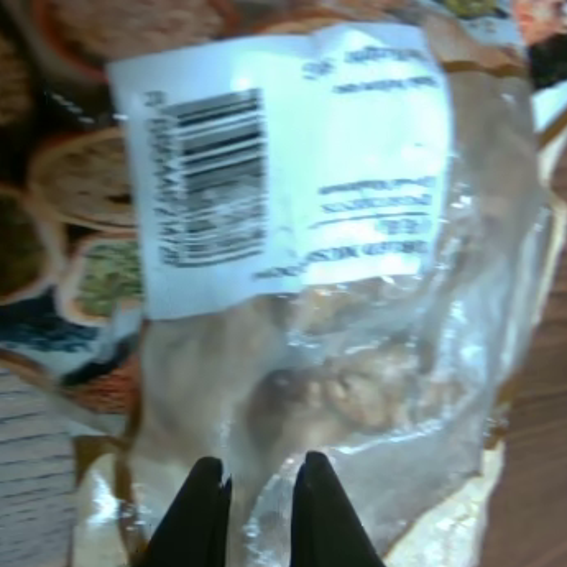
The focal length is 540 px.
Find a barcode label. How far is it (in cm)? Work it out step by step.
Position in the image: (217, 124)
Opposite edges: (214, 97), (214, 263)
Size in the image = 263 - 97 = 166 px
True size ~ 2.2 cm
Depth = focal length * true size / size in the image = 540 * 2.2 / 166 = 7.2 cm
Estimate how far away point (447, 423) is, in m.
0.106
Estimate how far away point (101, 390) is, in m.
0.093
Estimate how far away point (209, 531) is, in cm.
6.4
